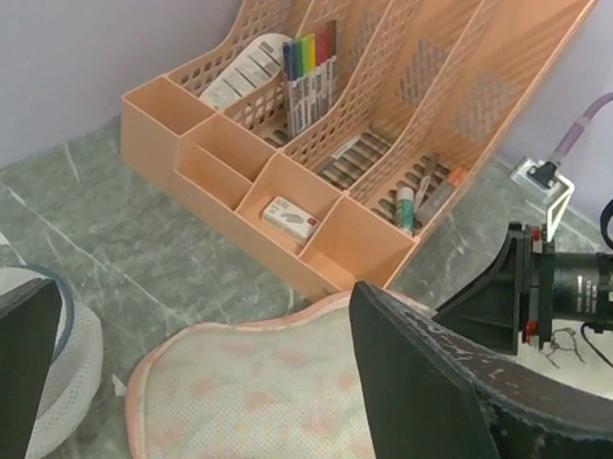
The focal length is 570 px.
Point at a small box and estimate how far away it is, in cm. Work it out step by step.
Location: (283, 214)
Endpoints: (269, 205), (311, 232)
Span in pixels = sqrt((311 - 269)**2 + (232 - 205)**2) = 50 px
Actual span ~ 5.2 cm
Distance from the camera = focal length * actual span / span in pixels = 570 * 5.2 / 50 = 59.3 cm
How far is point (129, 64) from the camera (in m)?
0.660
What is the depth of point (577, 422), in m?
0.062
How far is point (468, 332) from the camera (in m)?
0.478
